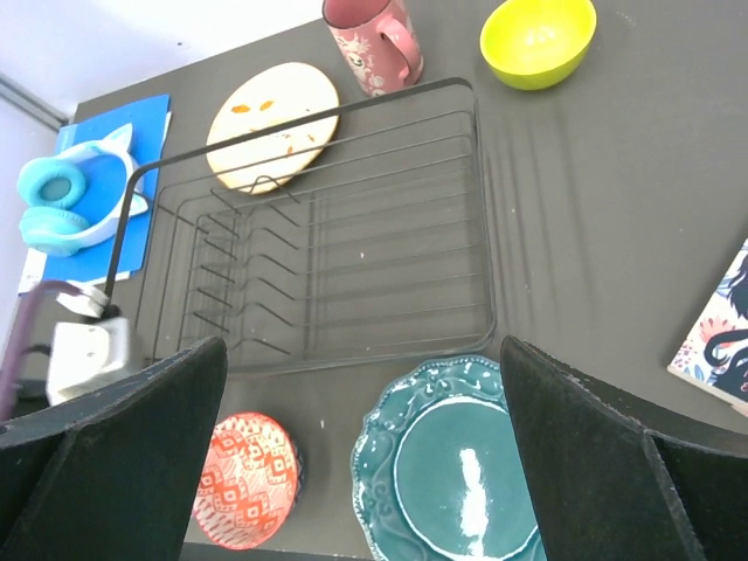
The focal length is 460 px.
From the middle of the image, which direction, left or right, should a sideways sweep go so that it meets the red-rimmed patterned bowl located at (248,487) on its way to the border?
left

Would the red-rimmed patterned bowl located at (248,487) be cut away before the middle if you cropped the photo bit by bit from its left side?
yes

